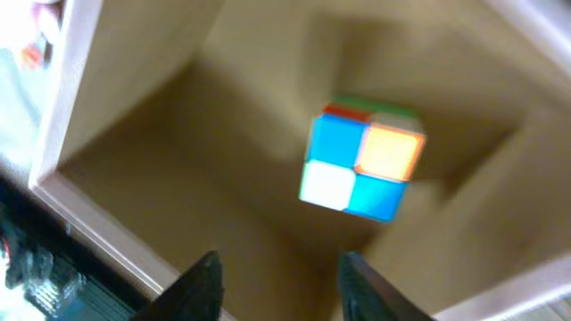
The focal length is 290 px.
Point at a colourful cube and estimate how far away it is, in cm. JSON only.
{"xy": [368, 138], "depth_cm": 13.8}
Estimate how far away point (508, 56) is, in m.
0.15
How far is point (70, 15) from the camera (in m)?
0.10
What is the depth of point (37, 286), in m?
0.38
